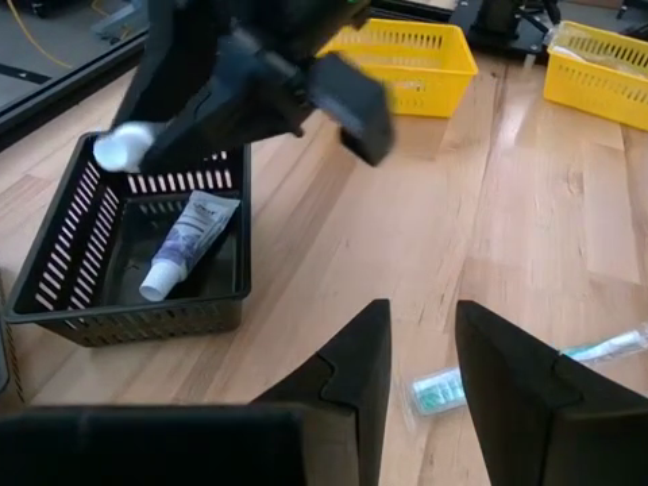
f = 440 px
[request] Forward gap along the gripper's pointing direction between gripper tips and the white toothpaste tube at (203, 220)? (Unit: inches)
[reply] 7.6 inches
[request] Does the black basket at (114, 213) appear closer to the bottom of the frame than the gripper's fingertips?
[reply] no
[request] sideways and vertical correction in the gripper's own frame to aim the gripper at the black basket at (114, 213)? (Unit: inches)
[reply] left by 8.0 inches; down by 1.1 inches
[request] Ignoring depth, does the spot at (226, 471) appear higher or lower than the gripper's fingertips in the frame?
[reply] lower
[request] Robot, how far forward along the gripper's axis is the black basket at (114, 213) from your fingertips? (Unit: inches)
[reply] 7.9 inches
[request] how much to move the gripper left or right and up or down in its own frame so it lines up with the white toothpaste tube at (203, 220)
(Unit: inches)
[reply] left by 5.4 inches; down by 1.2 inches
